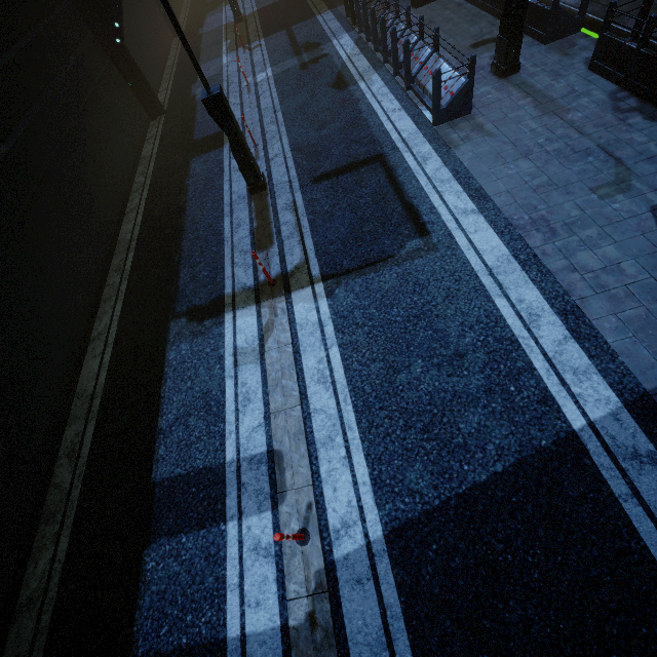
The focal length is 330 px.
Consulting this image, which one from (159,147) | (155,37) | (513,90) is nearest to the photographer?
(513,90)

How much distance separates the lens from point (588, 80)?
26.6 ft

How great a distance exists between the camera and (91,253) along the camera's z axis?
897 centimetres

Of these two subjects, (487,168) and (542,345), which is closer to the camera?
(542,345)

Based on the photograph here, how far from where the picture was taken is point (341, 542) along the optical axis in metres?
4.38

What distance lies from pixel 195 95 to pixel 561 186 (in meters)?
15.4

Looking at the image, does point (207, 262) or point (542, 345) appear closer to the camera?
point (542, 345)

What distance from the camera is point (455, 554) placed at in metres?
3.99

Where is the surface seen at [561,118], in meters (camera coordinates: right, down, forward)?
(5.40, -4.88, 7.63)

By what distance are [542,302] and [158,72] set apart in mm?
22011

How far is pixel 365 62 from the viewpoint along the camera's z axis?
39.3 feet

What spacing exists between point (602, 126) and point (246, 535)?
10.5m

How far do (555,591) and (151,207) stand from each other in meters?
12.6

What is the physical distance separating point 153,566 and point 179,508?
2.53 ft

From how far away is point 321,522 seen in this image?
4.57 metres

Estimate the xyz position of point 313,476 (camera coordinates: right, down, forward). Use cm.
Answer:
(-22, 222, 491)

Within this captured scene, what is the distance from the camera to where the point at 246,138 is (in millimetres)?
11203

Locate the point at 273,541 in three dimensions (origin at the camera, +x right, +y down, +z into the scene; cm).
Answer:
(-77, 299, 461)

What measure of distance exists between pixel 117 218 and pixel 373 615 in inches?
480

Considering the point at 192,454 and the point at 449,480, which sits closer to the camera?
the point at 449,480

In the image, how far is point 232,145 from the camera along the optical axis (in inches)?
320

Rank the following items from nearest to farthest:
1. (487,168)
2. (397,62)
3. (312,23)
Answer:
(487,168), (397,62), (312,23)

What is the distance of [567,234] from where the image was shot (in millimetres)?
5953
